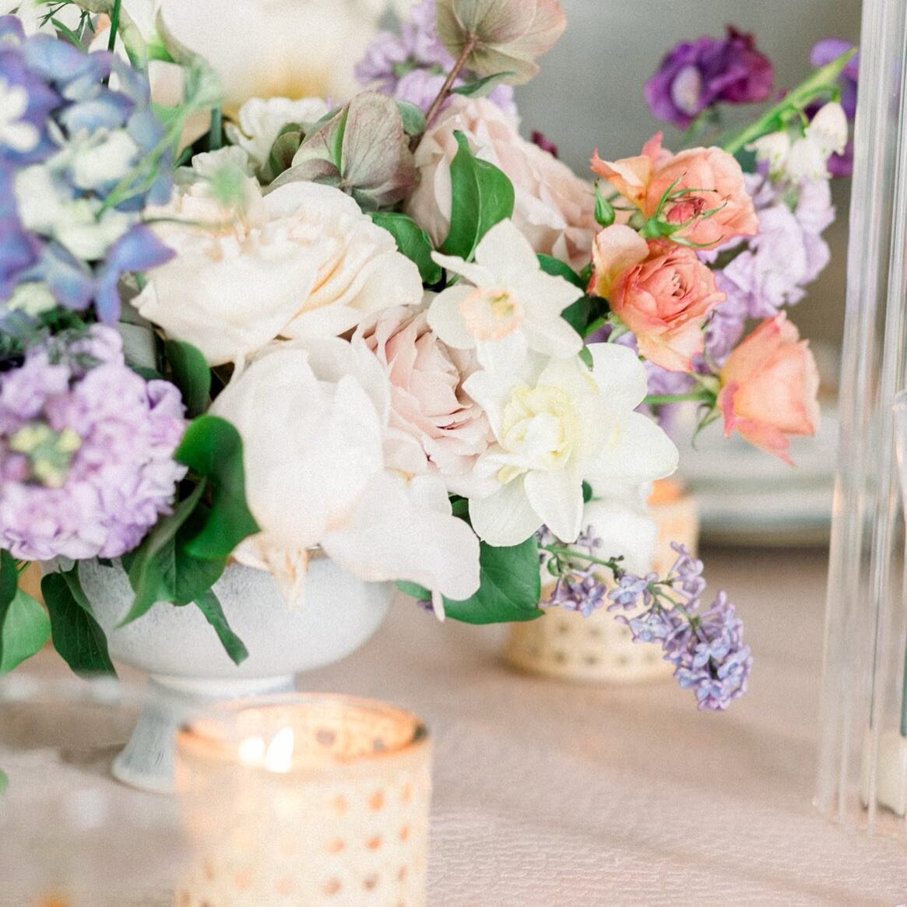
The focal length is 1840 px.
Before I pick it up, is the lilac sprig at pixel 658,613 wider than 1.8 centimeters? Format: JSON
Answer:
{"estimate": true}
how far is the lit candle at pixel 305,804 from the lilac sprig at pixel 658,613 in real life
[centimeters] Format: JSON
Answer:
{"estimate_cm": 23.1}
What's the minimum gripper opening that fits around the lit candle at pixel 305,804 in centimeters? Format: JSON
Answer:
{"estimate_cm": 6.9}
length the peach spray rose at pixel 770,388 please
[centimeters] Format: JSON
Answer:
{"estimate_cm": 5.6}
